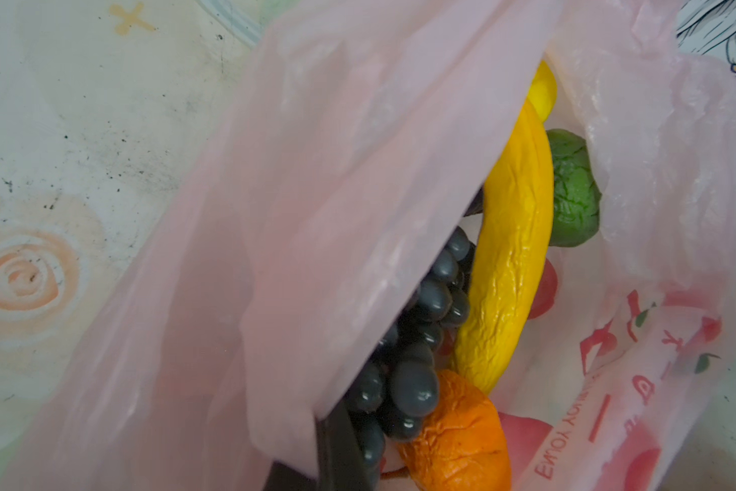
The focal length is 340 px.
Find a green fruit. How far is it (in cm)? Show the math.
Pixel: (577, 193)
Opposite edges: (573, 133), (576, 245)
Span in pixels = √((576 - 573)² + (245 - 133)²) = 112 px
Actual span ≈ 6.3 cm
Depth = focal length × actual span / span in pixels = 340 × 6.3 / 112 = 19.1 cm
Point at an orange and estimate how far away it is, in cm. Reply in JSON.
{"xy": [456, 460], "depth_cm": 13.5}
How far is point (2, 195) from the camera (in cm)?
14.8
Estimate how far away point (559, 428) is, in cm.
15.3
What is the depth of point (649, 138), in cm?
18.3
